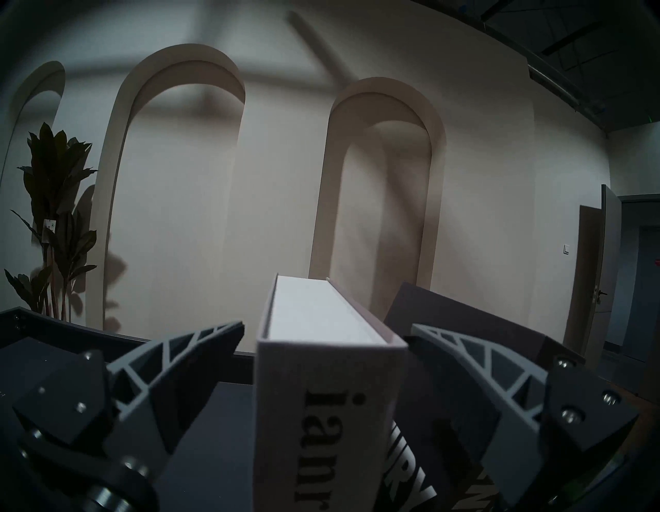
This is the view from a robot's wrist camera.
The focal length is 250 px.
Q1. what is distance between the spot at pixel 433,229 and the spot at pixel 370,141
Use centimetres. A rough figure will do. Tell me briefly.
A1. From the spot at pixel 433,229 to the spot at pixel 370,141 it is 73cm.

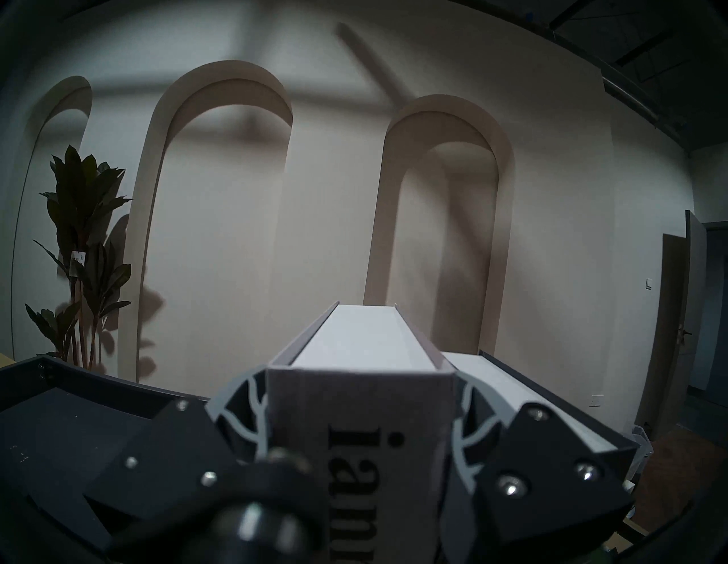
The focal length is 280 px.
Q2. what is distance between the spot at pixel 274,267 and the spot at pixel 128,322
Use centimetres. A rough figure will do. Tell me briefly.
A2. From the spot at pixel 274,267 to the spot at pixel 128,322 it is 92cm.

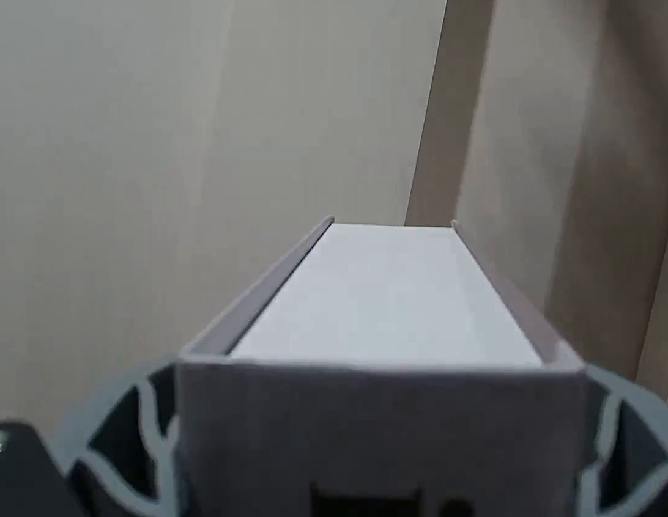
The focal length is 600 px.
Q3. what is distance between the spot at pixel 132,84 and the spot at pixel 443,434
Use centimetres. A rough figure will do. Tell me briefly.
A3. From the spot at pixel 132,84 to the spot at pixel 443,434 it is 164cm.

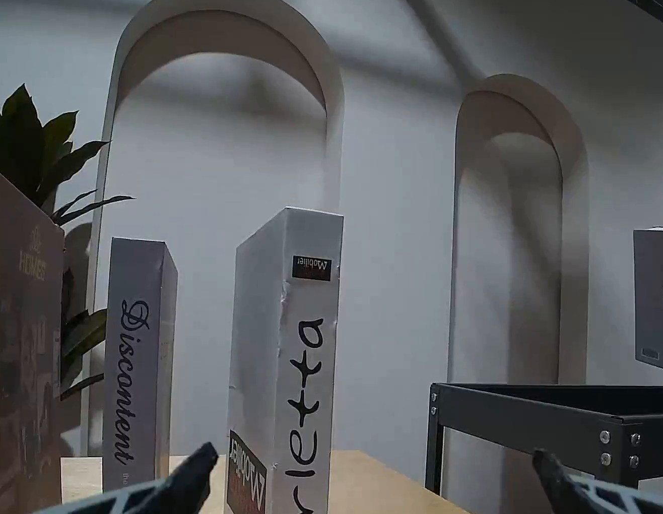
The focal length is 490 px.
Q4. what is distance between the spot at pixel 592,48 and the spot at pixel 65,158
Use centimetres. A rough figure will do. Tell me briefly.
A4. From the spot at pixel 592,48 to the spot at pixel 65,158 it is 247cm.

